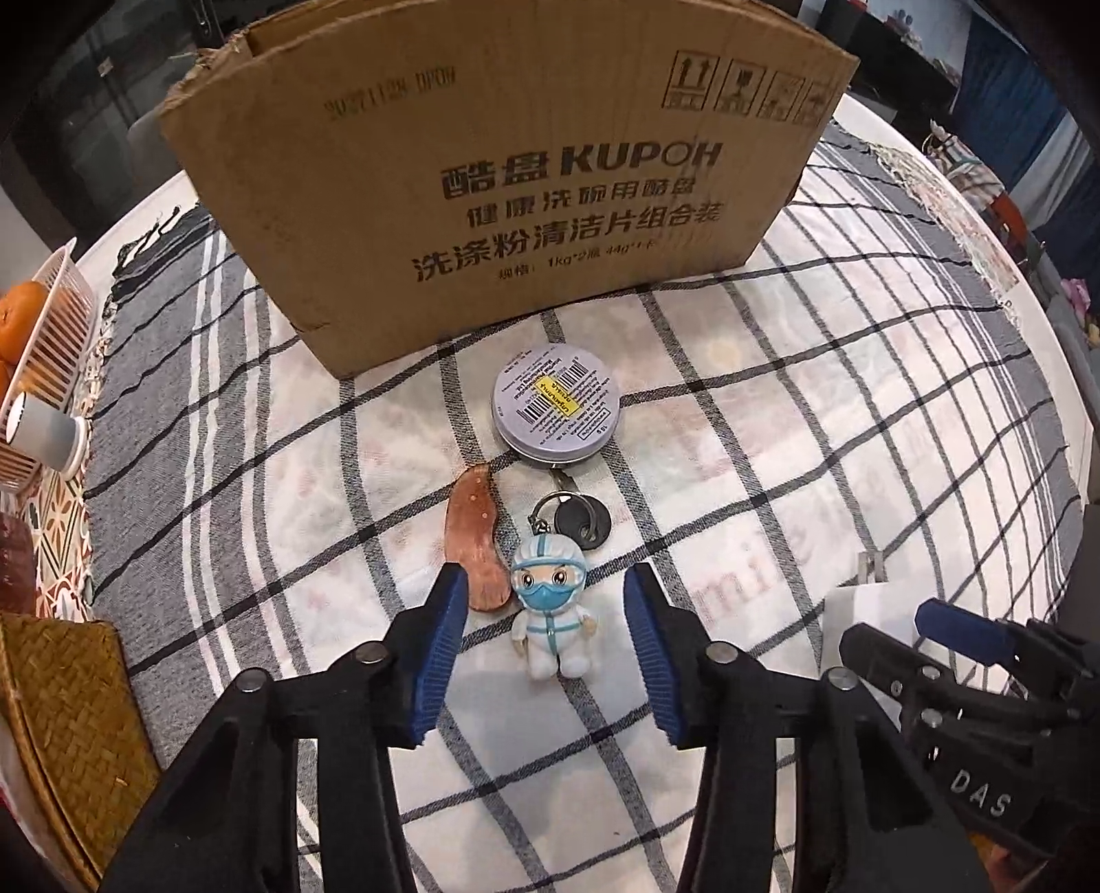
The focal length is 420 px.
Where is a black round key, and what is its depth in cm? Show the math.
Location: (570, 519)
Endpoints: (559, 504), (608, 537)
Size in pixels = √((608 − 559)² + (537 − 504)²) = 59 px
True size ≈ 2.3 cm
Distance from the camera = focal length × true size ÷ size in pixels = 420 × 2.3 ÷ 59 = 16.4 cm
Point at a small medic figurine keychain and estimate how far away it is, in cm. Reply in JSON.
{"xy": [551, 630], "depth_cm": 13.4}
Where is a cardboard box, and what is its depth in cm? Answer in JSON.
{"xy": [418, 172], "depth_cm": 9.5}
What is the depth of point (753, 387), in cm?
18.4
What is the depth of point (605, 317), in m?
0.193
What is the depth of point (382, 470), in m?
0.168
